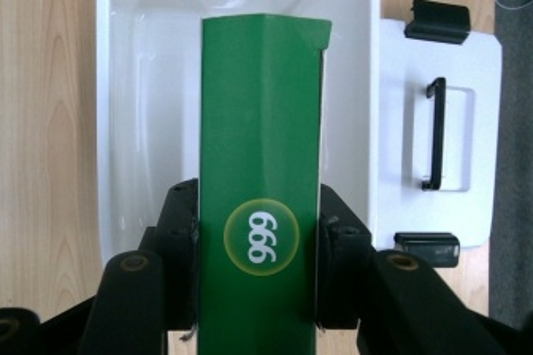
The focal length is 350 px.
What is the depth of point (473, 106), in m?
0.360
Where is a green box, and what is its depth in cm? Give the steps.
Pixel: (260, 48)
Opposite edges: (200, 195), (317, 200)
Apparent size = sqrt((317 - 200)^2 + (200 - 195)^2) = 117 px
Physical size: about 2.8 cm
Depth = focal length * physical size / apparent size = 350 * 2.8 / 117 = 8.4 cm
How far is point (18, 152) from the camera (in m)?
0.307
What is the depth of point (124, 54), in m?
0.314
